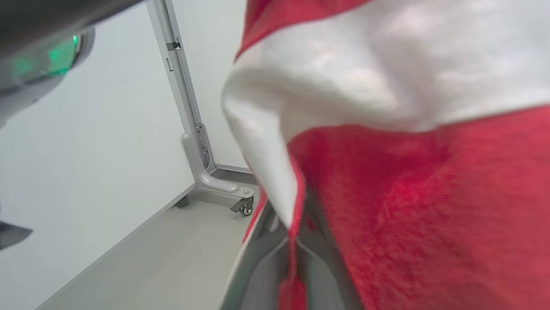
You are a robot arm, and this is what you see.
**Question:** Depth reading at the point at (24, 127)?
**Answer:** Approximately 565mm.

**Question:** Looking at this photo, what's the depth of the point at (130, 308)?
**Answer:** Approximately 700mm.

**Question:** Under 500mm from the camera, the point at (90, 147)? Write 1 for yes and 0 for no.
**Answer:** 0

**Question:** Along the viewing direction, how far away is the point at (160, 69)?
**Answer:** Approximately 827mm.

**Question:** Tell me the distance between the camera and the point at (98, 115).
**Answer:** Approximately 689mm.

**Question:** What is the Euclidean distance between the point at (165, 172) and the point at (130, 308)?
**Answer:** Approximately 362mm.

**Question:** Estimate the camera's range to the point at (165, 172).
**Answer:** Approximately 882mm.

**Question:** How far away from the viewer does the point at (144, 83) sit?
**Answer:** Approximately 786mm.

